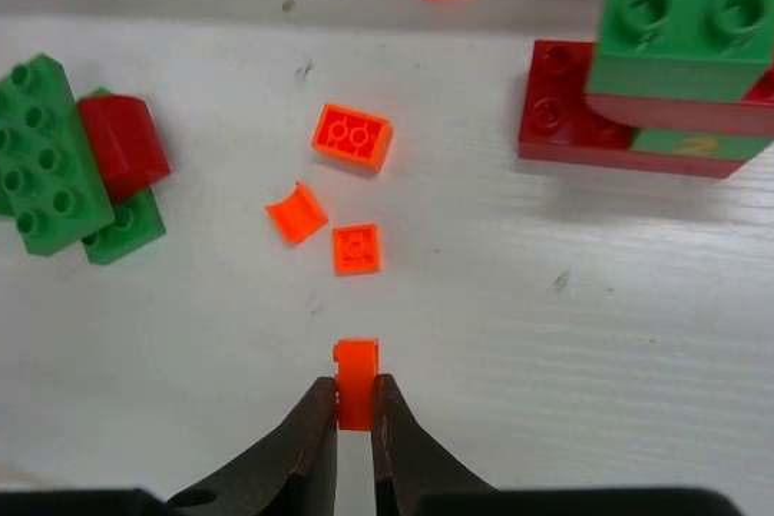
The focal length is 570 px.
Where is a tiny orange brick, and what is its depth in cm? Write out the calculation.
Location: (356, 357)
Opposite edges: (356, 338), (356, 430)
Size in the image = 430 - 338 = 92 px
Physical size ~ 2.3 cm
Depth = focal length * physical size / size in the image = 570 * 2.3 / 92 = 14.2 cm
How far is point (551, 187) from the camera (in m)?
0.186
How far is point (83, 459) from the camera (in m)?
0.232
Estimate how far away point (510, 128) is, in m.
0.189
